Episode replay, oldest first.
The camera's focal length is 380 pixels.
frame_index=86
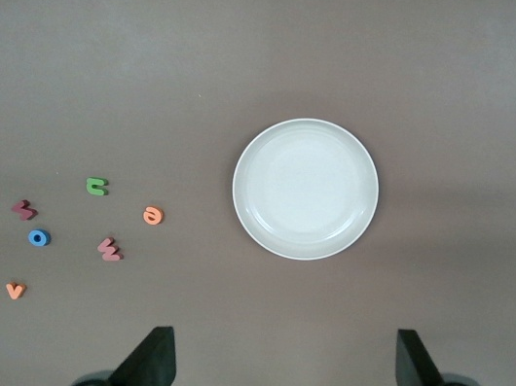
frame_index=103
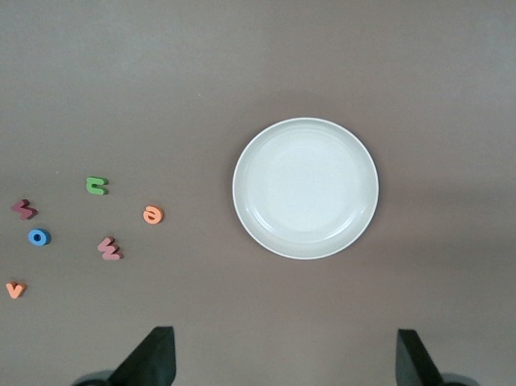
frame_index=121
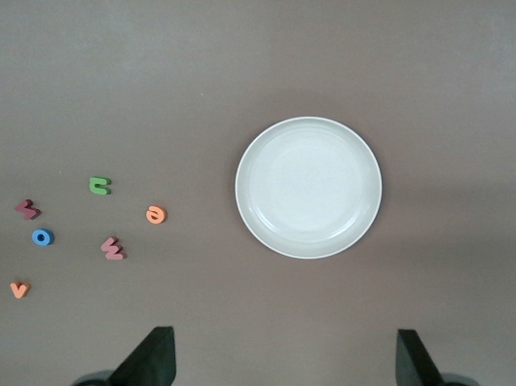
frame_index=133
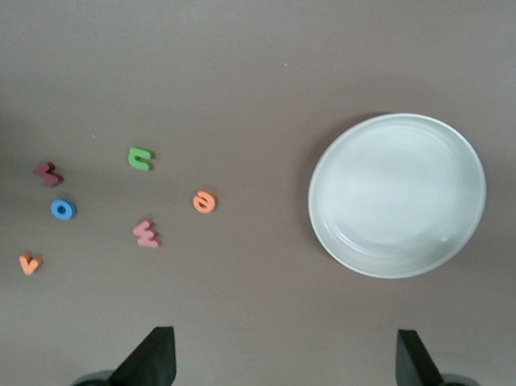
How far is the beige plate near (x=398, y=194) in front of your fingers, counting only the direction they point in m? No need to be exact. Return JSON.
{"answer_m": 0.29}
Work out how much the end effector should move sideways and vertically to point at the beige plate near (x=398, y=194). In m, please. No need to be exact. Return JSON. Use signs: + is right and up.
{"right_m": 0.11, "up_m": 0.03}
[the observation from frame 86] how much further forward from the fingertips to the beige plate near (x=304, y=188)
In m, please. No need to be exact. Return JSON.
{"answer_m": 0.38}
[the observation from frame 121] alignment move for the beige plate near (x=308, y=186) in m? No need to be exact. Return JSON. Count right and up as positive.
{"right_m": 0.01, "up_m": 0.04}
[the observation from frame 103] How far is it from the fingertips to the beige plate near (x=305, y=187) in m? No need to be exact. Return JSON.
{"answer_m": 0.38}
